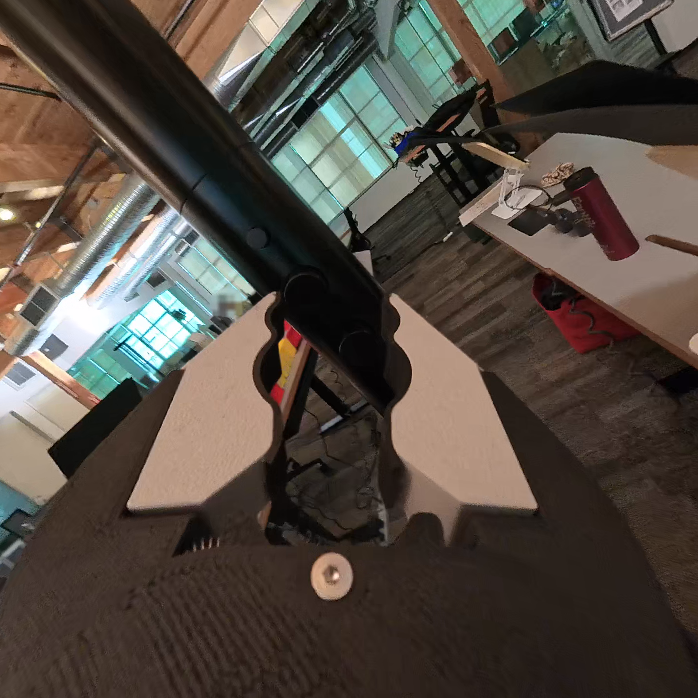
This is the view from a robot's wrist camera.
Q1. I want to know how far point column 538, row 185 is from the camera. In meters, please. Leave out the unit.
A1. 1.53

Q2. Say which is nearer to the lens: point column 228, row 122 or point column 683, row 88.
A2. point column 228, row 122

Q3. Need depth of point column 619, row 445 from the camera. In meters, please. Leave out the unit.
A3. 1.31

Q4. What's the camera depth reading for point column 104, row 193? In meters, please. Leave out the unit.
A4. 4.30

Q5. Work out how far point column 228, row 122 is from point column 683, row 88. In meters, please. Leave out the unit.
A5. 0.30

